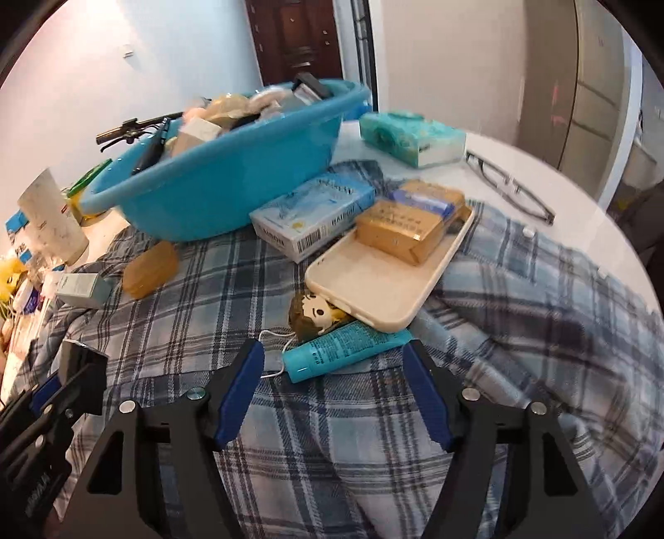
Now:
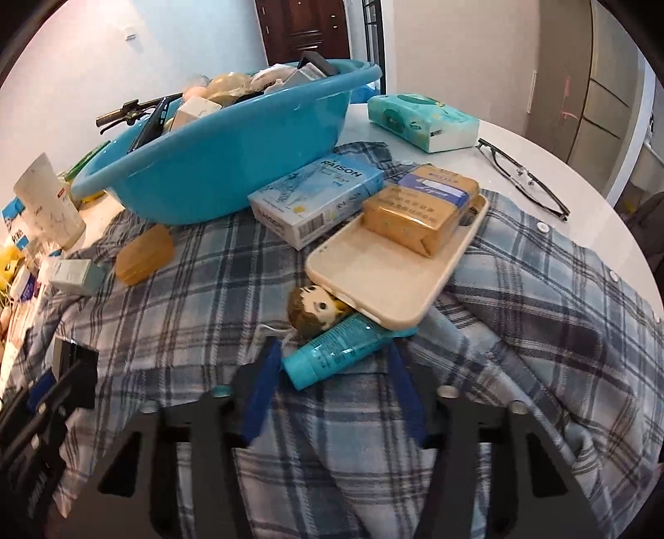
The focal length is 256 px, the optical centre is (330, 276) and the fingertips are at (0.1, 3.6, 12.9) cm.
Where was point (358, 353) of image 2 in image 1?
[355, 354]
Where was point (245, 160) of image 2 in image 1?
[246, 180]
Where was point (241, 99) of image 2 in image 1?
[240, 122]
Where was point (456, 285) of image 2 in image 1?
[444, 290]
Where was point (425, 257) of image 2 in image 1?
[414, 265]
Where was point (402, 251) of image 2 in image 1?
[392, 261]
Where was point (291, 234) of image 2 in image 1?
[290, 248]
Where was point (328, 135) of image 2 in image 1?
[322, 154]
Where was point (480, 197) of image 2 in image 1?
[466, 208]
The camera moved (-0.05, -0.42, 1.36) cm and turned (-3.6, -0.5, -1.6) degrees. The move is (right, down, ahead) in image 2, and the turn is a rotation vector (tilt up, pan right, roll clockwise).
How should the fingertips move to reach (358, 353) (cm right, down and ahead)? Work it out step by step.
In image 1: (355, 354)
Lens distortion: small
With the camera's turn undone = (355, 354) rotated by (3.6, 0.5, 1.6) degrees = (355, 337)
Shift in y = 337 − 353 = -16 px
Pixels from centre = 337 − 276 = 61 px
Depth = (focal length × move down − pixels from centre × move ahead) / shift = (256 × (-0.42) − 61 × 1.36) / (-16) = (-107.52 − 82.96) / (-16) = -190.48 / (-16) = 11.9 cm
Right of the camera ≈ 1.4 cm
Down from the camera ≈ 3.7 cm
From the fingertips = (right, down, depth) − fingertips = (1.4, 3.7, 11.9) − (0.1, 3.6, 12.9) = (1.3, 0.1, -1.0) cm
Between the fingers? yes
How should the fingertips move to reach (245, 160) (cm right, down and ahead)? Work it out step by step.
In image 1: (246, 180)
Lens distortion: too large to triangulate
Depth ≈ 15.3 cm
Right of the camera ≈ -5.7 cm
Down from the camera ≈ -7.8 cm
From the fingertips = (right, down, depth) − fingertips = (-5.7, -7.8, 15.3) − (0.1, 3.6, 12.9) = (-5.8, -11.4, 2.4) cm
Between the fingers? no
